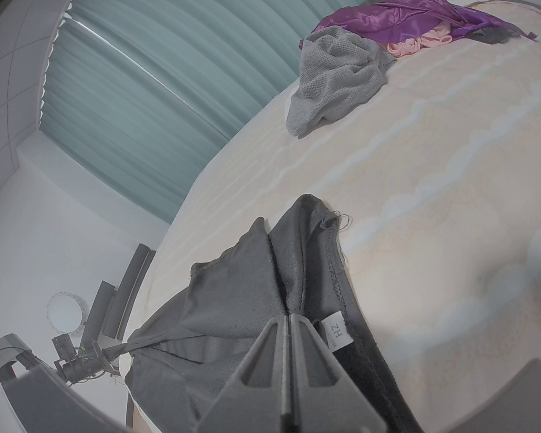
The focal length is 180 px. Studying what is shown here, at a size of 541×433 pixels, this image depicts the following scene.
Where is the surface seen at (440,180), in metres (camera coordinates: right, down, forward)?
(0.112, -0.026, 0.087)

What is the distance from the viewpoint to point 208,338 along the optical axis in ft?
0.525

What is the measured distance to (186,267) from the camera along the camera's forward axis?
35.6 centimetres

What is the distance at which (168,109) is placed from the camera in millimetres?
1373

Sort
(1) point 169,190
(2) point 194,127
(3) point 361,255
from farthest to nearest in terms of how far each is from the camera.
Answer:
(1) point 169,190, (2) point 194,127, (3) point 361,255

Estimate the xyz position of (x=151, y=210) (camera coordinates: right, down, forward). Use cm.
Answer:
(-171.7, -10.4, 230.9)

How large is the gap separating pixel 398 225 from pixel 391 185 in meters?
0.035

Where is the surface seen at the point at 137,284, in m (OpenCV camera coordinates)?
(-1.586, 0.777, 1.742)

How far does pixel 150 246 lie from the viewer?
2.135 meters

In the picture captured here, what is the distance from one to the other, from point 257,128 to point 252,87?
89.2 cm

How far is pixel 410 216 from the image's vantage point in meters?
0.094

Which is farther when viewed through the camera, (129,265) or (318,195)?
(129,265)

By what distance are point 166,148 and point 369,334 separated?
209.9 centimetres

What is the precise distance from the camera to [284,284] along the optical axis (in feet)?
0.408

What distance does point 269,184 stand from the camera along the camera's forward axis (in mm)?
270

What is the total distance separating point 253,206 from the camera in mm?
266

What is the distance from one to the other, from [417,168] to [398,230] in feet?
0.175

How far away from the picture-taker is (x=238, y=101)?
1325 mm

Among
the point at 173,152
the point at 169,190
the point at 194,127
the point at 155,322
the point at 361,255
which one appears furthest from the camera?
the point at 169,190

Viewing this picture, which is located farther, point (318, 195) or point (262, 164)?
point (262, 164)

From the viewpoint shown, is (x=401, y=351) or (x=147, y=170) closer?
(x=401, y=351)

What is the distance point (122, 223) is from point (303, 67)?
264.8cm

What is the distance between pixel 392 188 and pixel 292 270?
0.312 feet
